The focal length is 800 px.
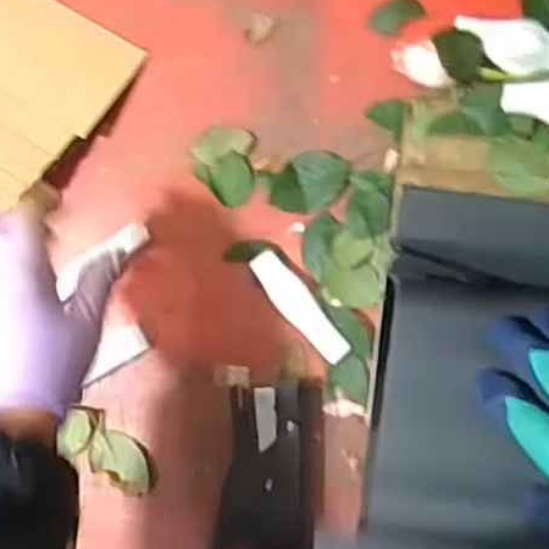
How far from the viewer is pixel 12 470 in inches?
13.77

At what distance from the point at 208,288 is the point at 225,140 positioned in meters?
0.10

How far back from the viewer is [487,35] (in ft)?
1.68

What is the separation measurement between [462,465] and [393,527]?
0.06 m

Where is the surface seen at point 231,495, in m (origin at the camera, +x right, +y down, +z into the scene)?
(-0.029, 0.147, 0.528)

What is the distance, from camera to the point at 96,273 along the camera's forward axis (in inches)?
17.00

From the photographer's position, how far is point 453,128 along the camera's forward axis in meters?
0.53

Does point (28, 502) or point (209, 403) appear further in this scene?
point (209, 403)

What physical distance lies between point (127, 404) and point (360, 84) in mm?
274

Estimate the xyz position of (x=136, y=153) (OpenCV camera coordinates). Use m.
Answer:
(-0.098, -0.086, 0.567)

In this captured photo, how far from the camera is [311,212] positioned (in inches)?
21.43

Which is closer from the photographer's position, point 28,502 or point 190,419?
point 28,502

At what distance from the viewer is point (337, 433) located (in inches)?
20.89

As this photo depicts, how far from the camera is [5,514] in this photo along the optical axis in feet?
1.13

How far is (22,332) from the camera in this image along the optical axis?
0.39 m

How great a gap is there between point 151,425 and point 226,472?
61 mm

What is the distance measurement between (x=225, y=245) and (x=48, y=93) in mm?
160

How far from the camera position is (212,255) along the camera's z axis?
551mm

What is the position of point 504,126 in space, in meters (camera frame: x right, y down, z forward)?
(0.151, -0.097, 0.522)

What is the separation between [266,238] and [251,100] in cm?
9.9
